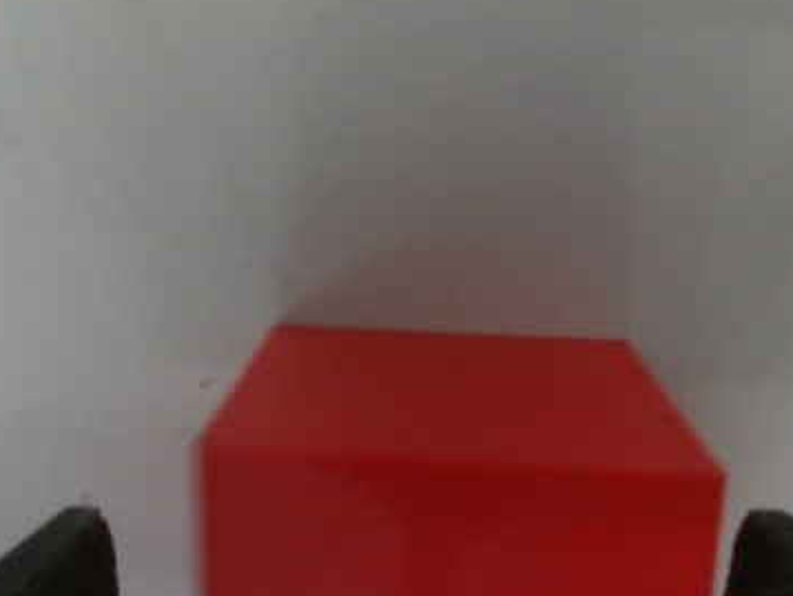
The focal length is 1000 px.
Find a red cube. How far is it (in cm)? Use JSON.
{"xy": [459, 519], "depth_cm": 10.3}
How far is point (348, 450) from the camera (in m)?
0.10
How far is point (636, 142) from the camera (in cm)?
13.2
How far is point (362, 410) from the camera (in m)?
0.12
